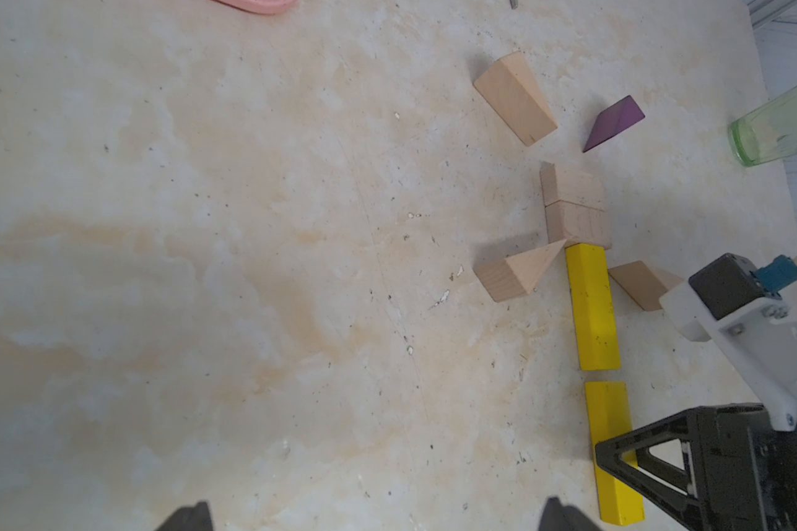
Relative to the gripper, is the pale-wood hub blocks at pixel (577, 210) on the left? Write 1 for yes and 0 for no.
0

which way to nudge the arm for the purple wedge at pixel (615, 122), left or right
right

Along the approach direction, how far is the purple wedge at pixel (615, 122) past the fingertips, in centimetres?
30.6

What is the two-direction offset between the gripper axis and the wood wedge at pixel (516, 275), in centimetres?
right 9.6 and down 2.7

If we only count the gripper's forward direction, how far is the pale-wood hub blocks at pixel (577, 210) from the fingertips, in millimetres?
241

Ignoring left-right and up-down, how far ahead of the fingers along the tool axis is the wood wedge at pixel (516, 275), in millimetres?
162

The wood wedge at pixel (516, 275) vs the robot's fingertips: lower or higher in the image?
higher

